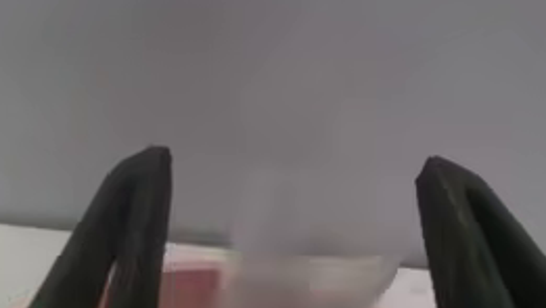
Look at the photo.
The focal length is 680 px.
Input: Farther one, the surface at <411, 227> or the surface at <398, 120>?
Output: The surface at <411, 227>
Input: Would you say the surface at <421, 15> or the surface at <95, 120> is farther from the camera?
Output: The surface at <95, 120>
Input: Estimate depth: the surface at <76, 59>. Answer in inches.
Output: 8.5 inches
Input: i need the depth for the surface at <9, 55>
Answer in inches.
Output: 8.6 inches
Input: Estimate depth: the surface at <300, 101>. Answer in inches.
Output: 8.7 inches
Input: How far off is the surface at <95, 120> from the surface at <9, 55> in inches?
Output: 1.4 inches
